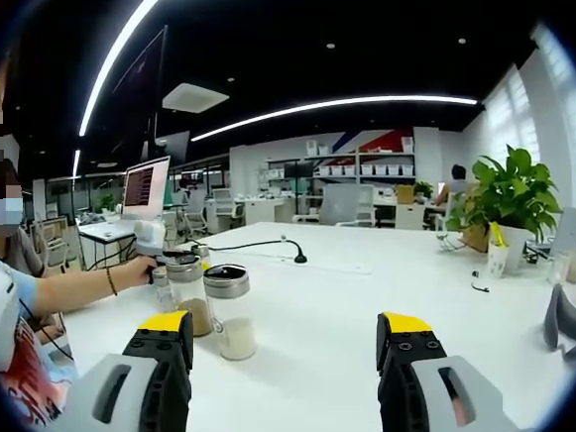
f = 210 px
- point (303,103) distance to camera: 3.59 m
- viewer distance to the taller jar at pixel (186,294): 0.26 m
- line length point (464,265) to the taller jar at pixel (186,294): 0.70 m
